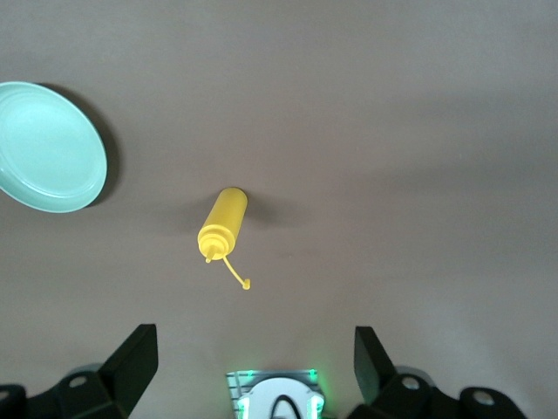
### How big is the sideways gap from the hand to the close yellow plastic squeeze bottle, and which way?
left 6.2 centimetres

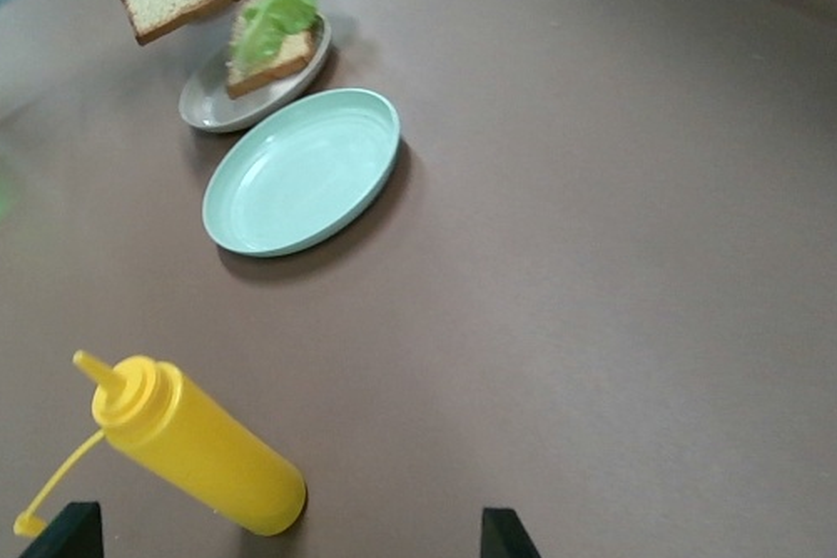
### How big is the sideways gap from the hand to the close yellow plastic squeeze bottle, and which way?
left 7.6 centimetres

